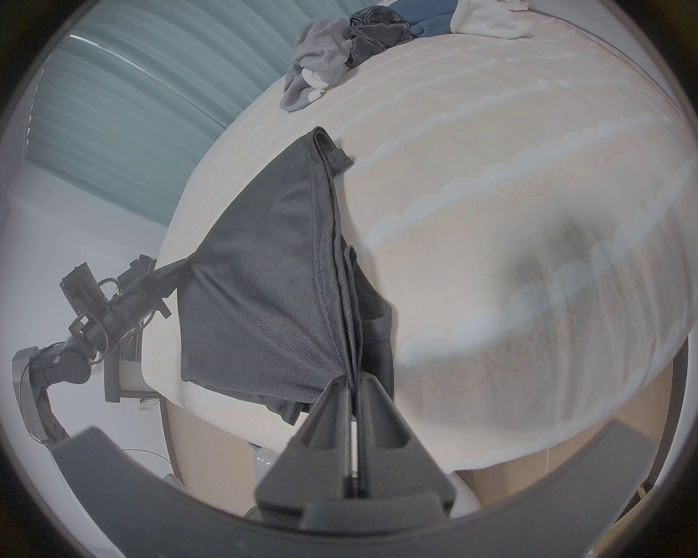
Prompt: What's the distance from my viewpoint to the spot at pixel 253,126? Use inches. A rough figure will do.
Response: It's about 16 inches away.

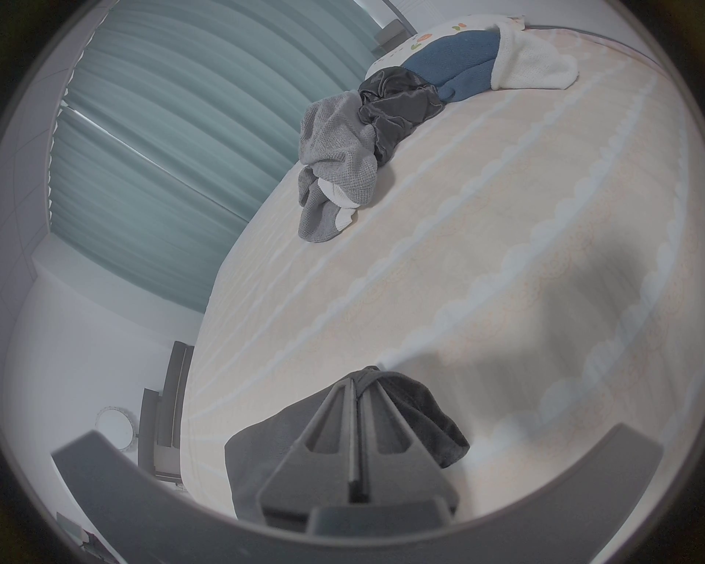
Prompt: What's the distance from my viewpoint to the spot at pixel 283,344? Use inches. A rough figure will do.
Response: It's about 9 inches away.

